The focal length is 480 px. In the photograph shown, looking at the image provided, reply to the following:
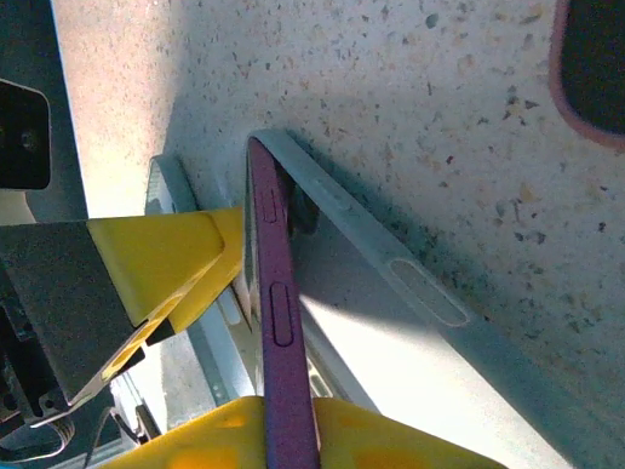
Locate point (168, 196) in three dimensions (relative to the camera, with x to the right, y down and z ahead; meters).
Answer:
(-0.082, -0.021, 0.267)

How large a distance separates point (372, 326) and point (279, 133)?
6.9 cm

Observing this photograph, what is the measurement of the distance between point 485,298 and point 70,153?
59.9 centimetres

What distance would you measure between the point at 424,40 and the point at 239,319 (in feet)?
0.529

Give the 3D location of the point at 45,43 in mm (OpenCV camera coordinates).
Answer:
(-313, -225, 544)

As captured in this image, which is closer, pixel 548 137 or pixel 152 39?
pixel 548 137

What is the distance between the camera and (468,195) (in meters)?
0.111

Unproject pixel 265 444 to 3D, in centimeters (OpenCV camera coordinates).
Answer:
(-0.7, 3.2, 7.0)

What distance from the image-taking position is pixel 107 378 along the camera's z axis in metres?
0.160

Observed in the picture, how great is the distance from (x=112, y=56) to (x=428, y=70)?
293 mm

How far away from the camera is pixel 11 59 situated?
53.2 centimetres

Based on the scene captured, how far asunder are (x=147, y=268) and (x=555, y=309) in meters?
0.109

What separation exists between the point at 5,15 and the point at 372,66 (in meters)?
0.564

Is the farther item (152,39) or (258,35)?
(152,39)

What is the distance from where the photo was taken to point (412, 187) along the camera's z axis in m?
0.125

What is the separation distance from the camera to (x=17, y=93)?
0.183 meters

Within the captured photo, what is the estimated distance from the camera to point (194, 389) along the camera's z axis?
0.344m

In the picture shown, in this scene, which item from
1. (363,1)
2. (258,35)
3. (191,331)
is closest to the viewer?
(363,1)

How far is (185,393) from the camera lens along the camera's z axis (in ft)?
1.208

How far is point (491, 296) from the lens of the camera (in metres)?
0.112

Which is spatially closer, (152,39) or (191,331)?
(152,39)

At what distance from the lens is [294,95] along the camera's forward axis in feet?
0.523

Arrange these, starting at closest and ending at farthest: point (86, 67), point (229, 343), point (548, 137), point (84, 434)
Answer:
1. point (548, 137)
2. point (229, 343)
3. point (86, 67)
4. point (84, 434)
